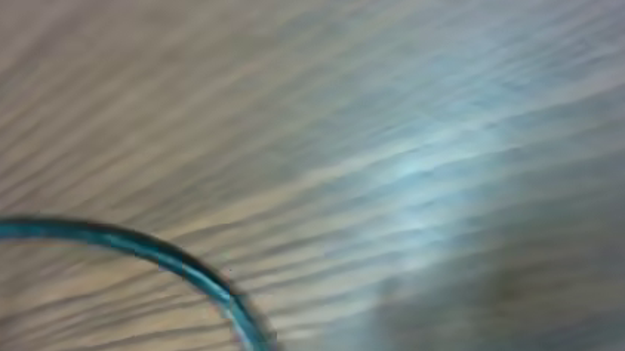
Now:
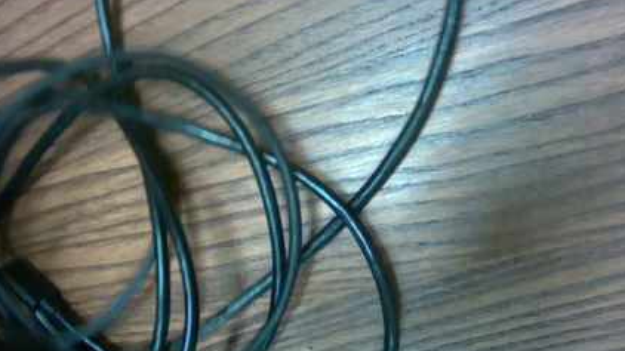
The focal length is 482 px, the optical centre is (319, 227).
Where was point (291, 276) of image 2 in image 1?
moved
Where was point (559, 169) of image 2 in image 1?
out of view
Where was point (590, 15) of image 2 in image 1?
out of view
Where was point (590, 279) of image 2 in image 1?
out of view
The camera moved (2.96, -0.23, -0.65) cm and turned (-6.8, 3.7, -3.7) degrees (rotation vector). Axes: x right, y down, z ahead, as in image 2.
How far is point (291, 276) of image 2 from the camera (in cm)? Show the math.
In image 1: it moved, so can't triangulate
Depth by eye ≈ 16.6 cm
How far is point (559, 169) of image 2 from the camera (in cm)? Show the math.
In image 1: out of view, so can't triangulate
Depth by eye ≈ 14.7 cm
